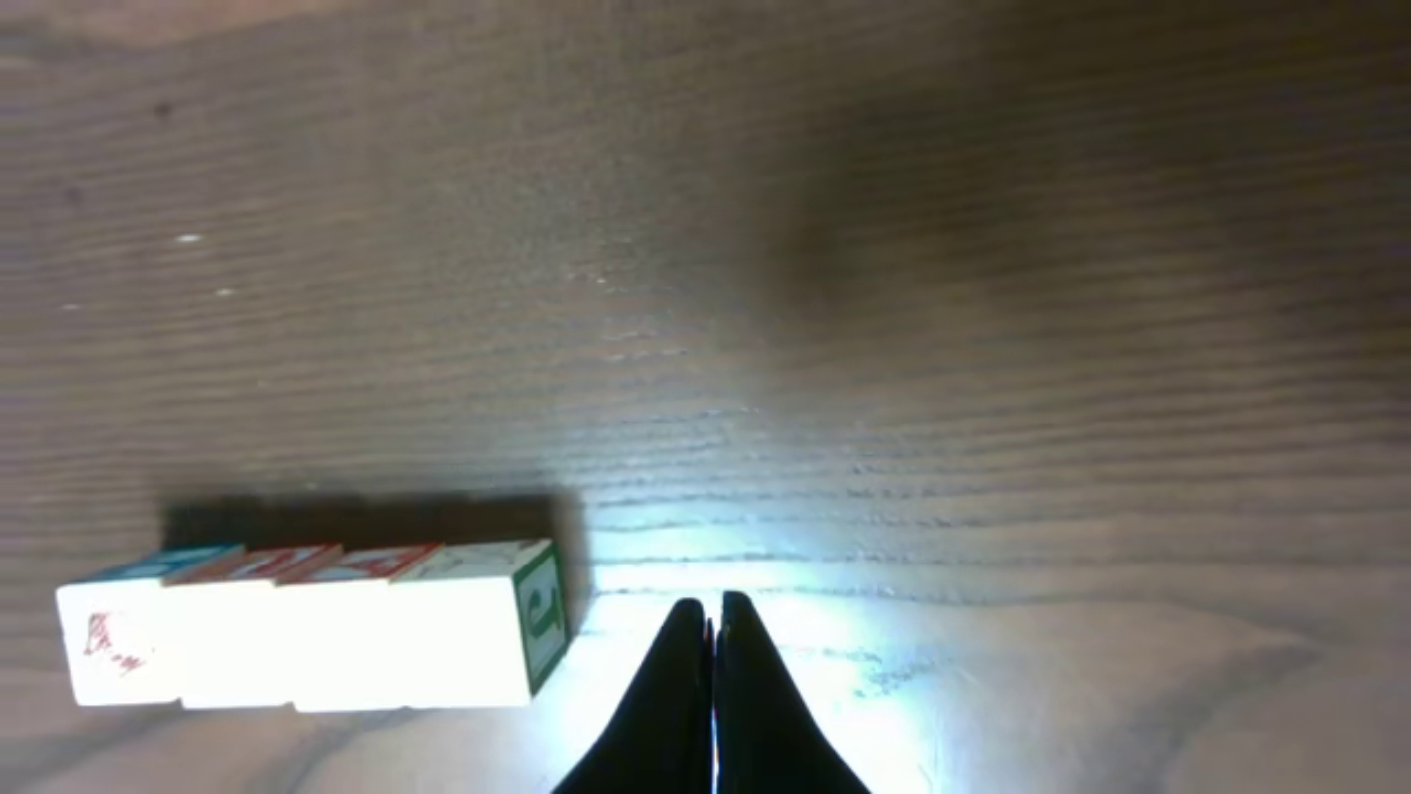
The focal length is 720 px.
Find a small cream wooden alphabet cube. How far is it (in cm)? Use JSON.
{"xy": [477, 598], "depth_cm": 15.9}
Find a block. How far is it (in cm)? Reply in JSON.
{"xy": [115, 618], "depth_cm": 17.3}
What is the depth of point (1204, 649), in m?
0.166
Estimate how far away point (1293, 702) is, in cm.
16.4
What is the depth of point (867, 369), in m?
0.171
